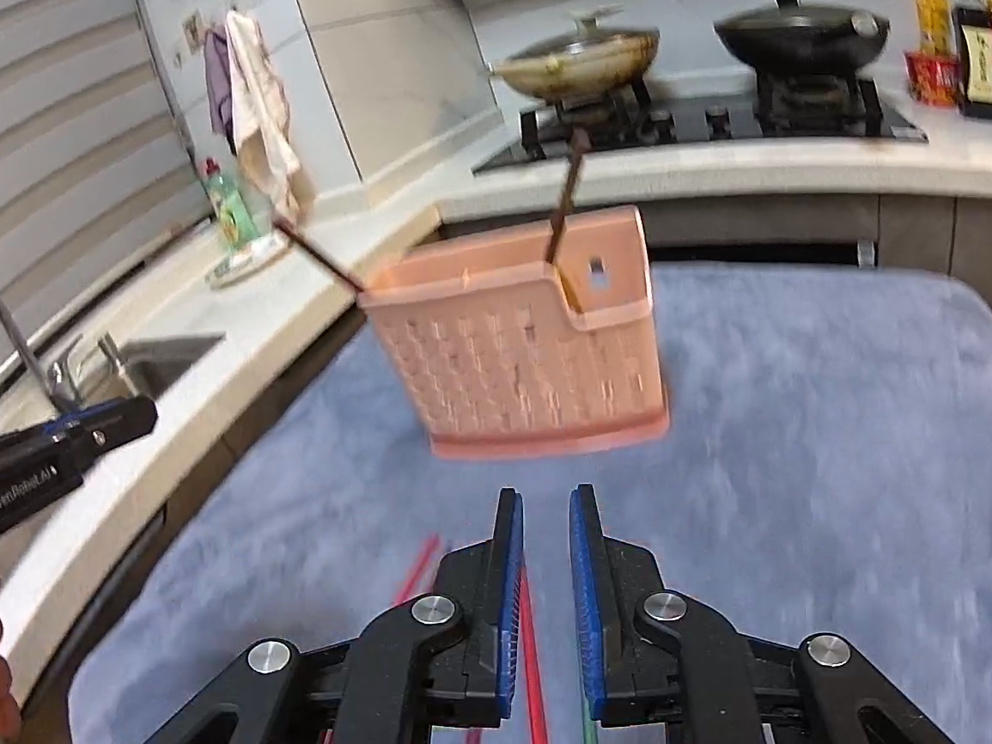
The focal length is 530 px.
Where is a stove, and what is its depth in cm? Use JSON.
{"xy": [628, 117], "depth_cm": 91.6}
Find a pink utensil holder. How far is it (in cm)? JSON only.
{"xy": [504, 373], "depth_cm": 34.9}
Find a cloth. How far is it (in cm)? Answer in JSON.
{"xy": [261, 112], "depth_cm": 77.9}
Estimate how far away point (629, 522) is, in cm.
32.0
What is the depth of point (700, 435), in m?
0.363
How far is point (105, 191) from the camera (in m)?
0.766
